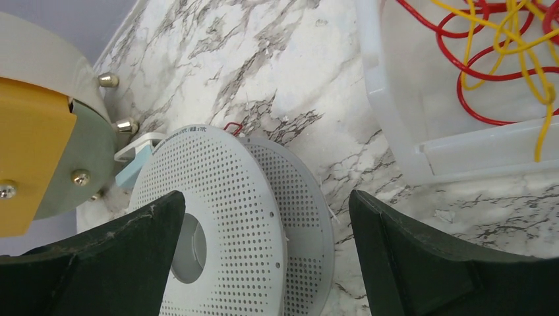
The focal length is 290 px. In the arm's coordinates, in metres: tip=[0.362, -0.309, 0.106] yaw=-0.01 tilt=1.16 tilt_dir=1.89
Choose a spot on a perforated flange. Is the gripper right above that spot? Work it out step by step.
Perforated flange: at (299, 197)
Where the gripper would land: (340, 201)
Gap right in the image: about -0.037 m
Gap up in the image: about 0.005 m
Image right, in the arm's axes = (cos(yaw), sin(yaw)) = (cos(-0.01), sin(-0.01)) = (1.000, -0.010)
Image up, in the arm's axes = (-sin(yaw), cos(yaw)) = (0.010, 1.000)
Move = gap right * image right + gap up * image up = -0.037 * (1.000, -0.010) + 0.005 * (0.010, 1.000) = (-0.037, 0.005) m
New position = tip + move = (0.362, -0.309) + (-0.037, 0.005) = (0.325, -0.304) m
Distance to move = sqrt((-0.037)^2 + 0.005^2) = 0.037 m
Lined up (within 0.02 m)? 0.037 >= 0.02, so no
